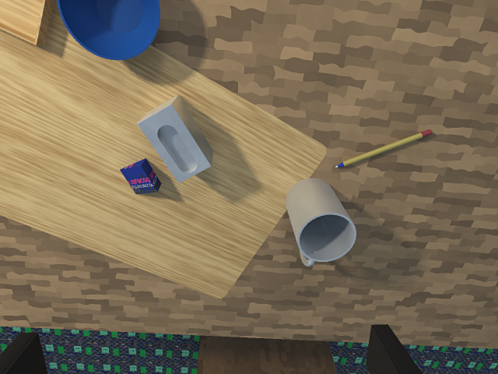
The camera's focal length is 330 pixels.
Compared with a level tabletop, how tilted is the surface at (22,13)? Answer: approximately 0°
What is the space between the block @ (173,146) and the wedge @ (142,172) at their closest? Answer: approximately 43 mm
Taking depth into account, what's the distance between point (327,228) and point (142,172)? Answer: approximately 296 mm
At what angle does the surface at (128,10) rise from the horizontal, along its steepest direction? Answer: approximately 0°
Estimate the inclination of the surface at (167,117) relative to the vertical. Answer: approximately 90°
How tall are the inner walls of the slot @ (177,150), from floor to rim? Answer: approximately 13 mm
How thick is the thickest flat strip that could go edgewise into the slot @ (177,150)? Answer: approximately 26 mm
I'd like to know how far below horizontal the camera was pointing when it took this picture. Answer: approximately 64°
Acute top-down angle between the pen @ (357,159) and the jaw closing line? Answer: approximately 22°
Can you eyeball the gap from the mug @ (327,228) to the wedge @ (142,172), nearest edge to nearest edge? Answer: approximately 200 mm
